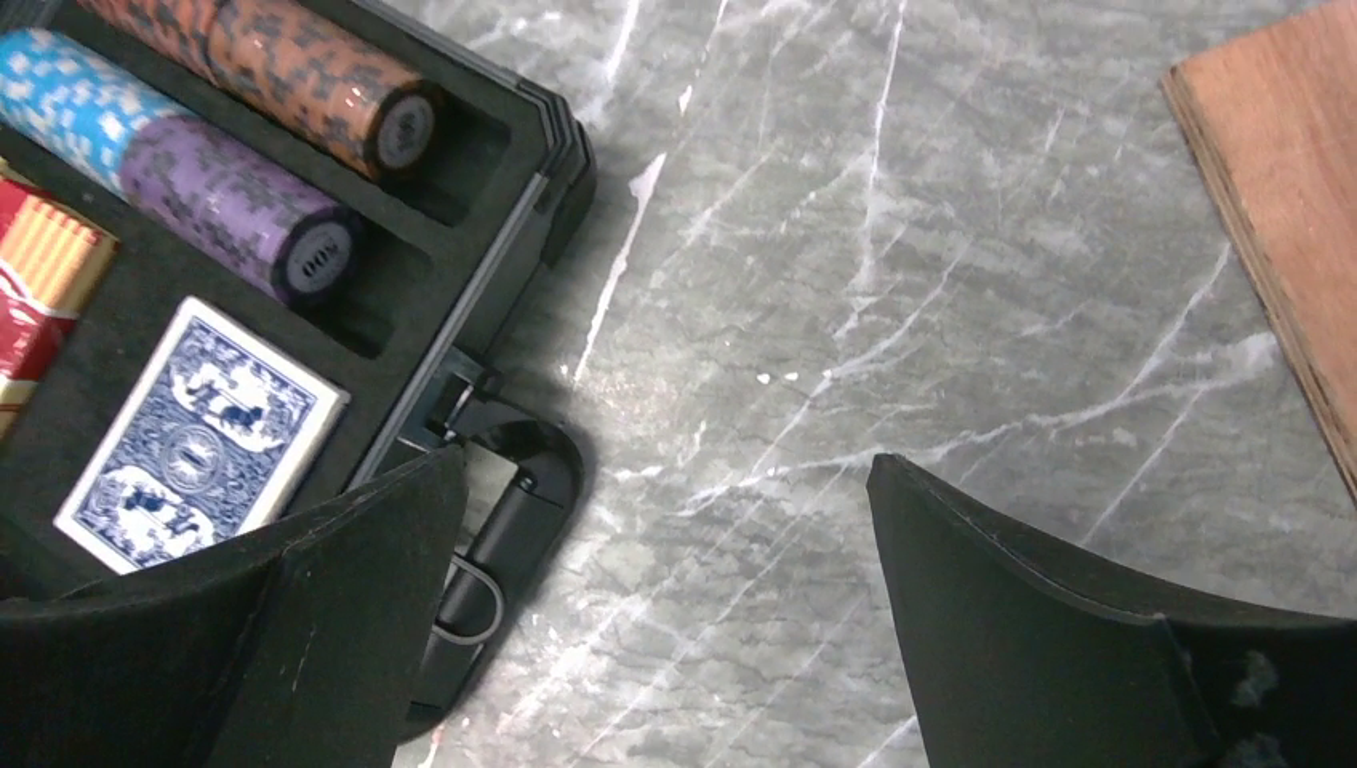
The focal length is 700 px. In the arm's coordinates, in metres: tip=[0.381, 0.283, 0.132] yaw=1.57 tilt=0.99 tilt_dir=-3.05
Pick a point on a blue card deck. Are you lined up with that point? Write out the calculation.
Blue card deck: pixel (228, 415)
Spot straight below the gripper: (721, 465)
Gap right in the image ≈ -0.156 m
Gap up in the image ≈ 0.016 m
Image right, in the arm's axes = (cos(yaw), sin(yaw)) = (cos(1.57), sin(1.57)) = (0.001, 1.000)
Image up, in the arm's axes = (-sin(yaw), cos(yaw)) = (-1.000, 0.001)
Move = gap right × image right + gap up × image up = -0.156 × (0.001, 1.000) + 0.016 × (-1.000, 0.001) = (-0.016, -0.156) m
New position = tip + move = (0.381, 0.283) + (-0.016, -0.156) = (0.365, 0.127) m
Length of the move = √((-0.016)² + (-0.156)²) = 0.157 m
Lined up (within 0.02 m)? 0.157 ≥ 0.02, so no
